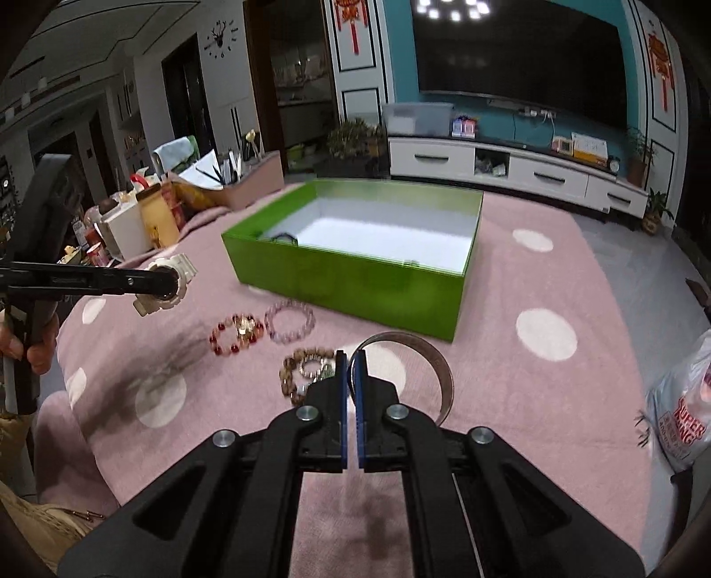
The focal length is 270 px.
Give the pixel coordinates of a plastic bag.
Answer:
[685, 409]

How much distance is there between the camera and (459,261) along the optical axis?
12.88 inches

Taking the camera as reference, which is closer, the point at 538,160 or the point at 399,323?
the point at 399,323

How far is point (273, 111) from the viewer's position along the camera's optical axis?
7.873 feet

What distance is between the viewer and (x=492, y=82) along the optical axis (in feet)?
4.314

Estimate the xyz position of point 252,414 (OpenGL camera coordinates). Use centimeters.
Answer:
(-8.0, -10.1, -19.5)

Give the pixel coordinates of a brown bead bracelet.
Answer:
(307, 369)

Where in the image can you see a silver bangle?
(429, 354)

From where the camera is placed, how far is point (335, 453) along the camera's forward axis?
6.7cm

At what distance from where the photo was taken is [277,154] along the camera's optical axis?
62.2cm

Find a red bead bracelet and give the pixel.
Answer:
[236, 336]

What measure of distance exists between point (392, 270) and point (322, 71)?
436.0 cm

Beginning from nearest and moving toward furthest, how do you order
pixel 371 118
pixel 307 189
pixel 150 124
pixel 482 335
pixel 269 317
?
pixel 482 335 < pixel 269 317 < pixel 307 189 < pixel 371 118 < pixel 150 124

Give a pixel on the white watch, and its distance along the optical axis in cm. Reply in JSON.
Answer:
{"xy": [171, 274], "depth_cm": 19.2}

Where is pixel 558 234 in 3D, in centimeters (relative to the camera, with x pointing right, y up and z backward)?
(35.7, 9.5, -36.8)

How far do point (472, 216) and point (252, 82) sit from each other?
2.850m

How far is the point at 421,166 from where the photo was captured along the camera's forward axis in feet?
5.664

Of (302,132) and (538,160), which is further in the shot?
(302,132)

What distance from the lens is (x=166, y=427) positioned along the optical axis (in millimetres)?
180

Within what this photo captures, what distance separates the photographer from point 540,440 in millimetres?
143

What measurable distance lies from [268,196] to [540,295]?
0.621m

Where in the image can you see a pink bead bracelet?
(289, 316)

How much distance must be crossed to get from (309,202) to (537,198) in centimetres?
178.9
